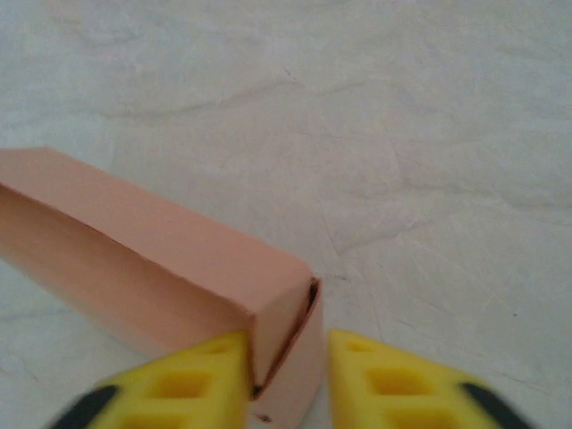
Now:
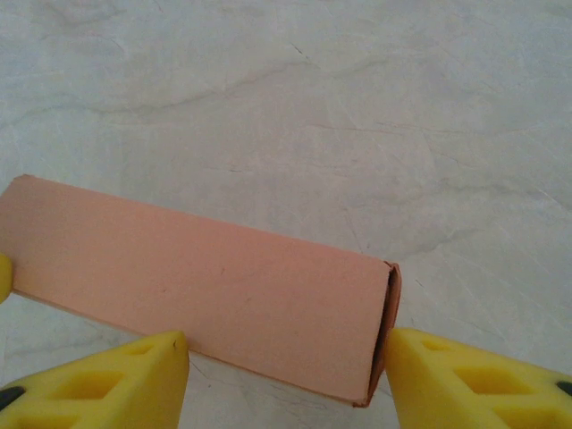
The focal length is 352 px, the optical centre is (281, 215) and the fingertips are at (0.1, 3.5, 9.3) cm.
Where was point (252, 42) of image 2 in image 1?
[248, 64]
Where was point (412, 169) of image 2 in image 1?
[379, 170]
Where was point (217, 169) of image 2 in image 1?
[208, 165]
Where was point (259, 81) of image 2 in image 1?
[251, 96]
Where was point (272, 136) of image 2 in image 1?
[258, 140]
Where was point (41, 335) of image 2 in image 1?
[26, 304]
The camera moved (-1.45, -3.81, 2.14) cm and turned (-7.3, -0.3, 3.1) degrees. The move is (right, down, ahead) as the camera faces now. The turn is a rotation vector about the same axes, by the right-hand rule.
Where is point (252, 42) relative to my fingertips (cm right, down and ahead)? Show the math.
In image 1: (248, 64)
Lens distortion: small
With the camera's turn undone = (248, 64) rotated by (7.3, 0.3, -3.1) degrees = (238, 10)
Disparity in y = 10 − 42 = -32 px
Pixels from centre = 10 − 215 = -205 px
Depth = (focal length × move down − pixels from centre × move ahead) / disparity = (352 × (-3.81) − (-205) × 2.14) / (-32) = (-1341.12 − (-438.7)) / (-32) = -902.42 / (-32) = 28.2 cm
Right of the camera ≈ -2.4 cm
Down from the camera ≈ -14.0 cm
From the fingertips = (right, down, depth) − fingertips = (-2.4, -14.0, 28.2) − (0.1, 3.5, 9.3) = (-2.5, -17.5, 18.9) cm
Between the fingers? no
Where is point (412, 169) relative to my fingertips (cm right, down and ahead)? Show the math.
In image 1: (379, 170)
Lens distortion: small
With the camera's turn undone = (379, 170) rotated by (7.3, 0.3, -3.1) degrees = (380, 118)
Disparity in y = 118 − 169 = -51 px
Pixels from centre = 118 − 215 = -97 px
Depth = (focal length × move down − pixels from centre × move ahead) / disparity = (352 × (-3.81) − (-97) × 2.14) / (-51) = (-1341.12 − (-207.58)) / (-51) = -1133.54 / (-51) = 22.2 cm
Right of the camera = (x − centre x) × depth / focal length = (412 − 281) × 22.2 / 352 = 8.3 cm
Down from the camera = (y − centre y) × depth / focal length = (169 − 215) × 22.2 / 352 = -2.9 cm
From the fingertips = (right, down, depth) − fingertips = (8.3, -2.9, 22.2) − (0.1, 3.5, 9.3) = (8.2, -6.4, 12.9) cm
Between the fingers? no
